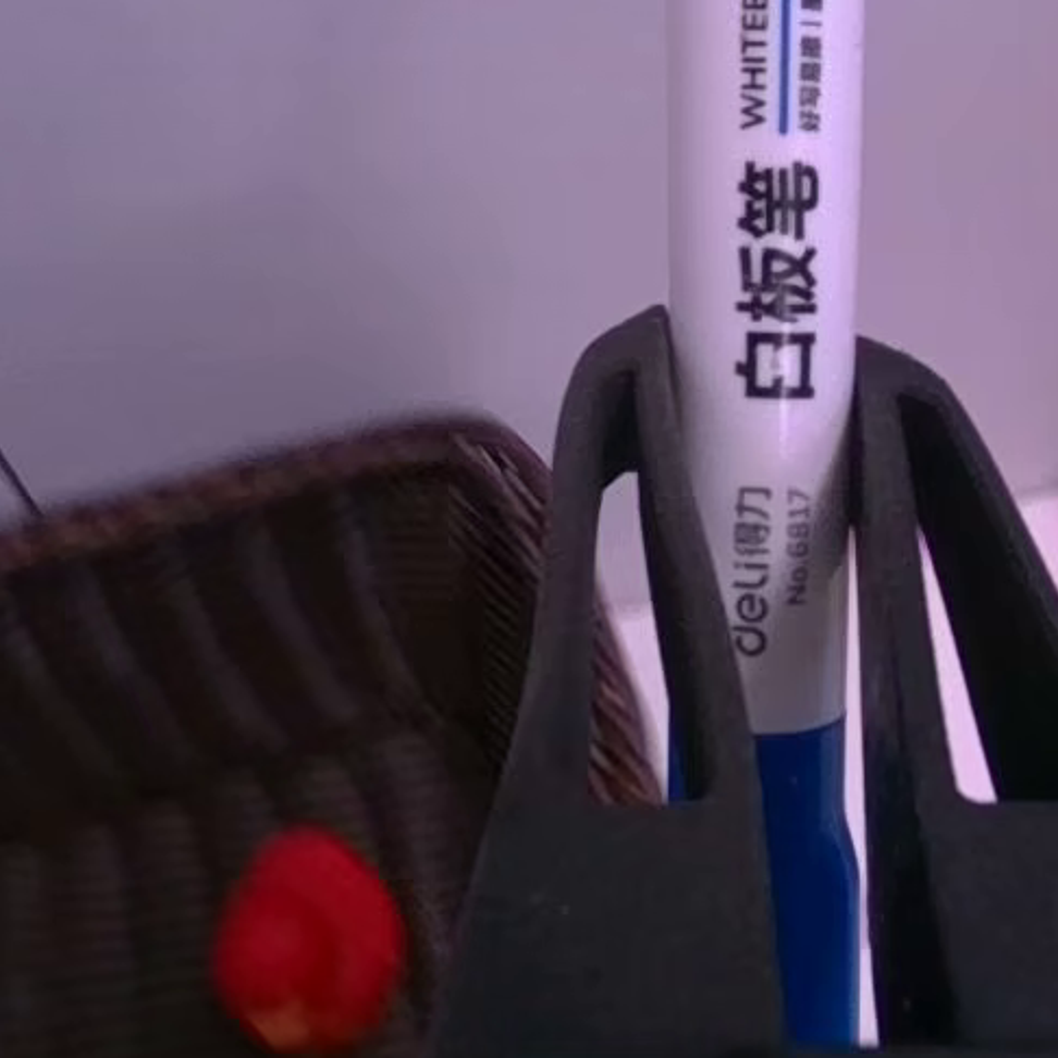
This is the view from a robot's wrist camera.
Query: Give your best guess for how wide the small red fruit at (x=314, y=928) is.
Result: 5.0 centimetres
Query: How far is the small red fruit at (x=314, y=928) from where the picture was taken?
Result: 34.6 centimetres
